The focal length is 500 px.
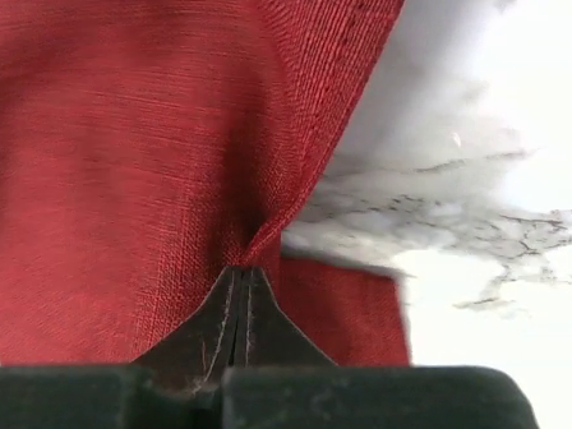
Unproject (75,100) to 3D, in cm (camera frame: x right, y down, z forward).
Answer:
(-6.2, -3.4, 14.5)

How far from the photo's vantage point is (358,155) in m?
0.140

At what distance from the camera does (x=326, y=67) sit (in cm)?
11.8

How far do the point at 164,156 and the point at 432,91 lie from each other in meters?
0.074

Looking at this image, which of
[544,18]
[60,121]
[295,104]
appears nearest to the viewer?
[544,18]

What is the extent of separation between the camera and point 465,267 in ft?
0.475

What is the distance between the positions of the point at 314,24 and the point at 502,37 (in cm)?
4.1

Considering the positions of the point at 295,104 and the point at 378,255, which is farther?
the point at 378,255

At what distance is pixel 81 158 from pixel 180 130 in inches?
1.44

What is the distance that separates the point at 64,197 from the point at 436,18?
0.388ft

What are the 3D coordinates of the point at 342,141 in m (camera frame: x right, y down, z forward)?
(0.016, -0.020, 0.140)

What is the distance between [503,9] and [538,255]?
63mm

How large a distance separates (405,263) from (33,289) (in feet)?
0.407

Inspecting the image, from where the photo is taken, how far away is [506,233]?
5.27 inches

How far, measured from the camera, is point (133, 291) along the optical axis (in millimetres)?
151

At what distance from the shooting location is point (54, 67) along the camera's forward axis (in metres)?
0.140

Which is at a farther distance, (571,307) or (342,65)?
(571,307)

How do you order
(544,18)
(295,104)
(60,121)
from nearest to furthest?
1. (544,18)
2. (295,104)
3. (60,121)

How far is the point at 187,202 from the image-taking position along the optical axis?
13.9 cm

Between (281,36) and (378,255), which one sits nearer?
(281,36)

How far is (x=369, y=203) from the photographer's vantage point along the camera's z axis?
14.8 cm

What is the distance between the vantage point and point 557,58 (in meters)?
0.108

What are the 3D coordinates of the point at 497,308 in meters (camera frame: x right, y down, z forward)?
(0.061, 0.027, 0.148)
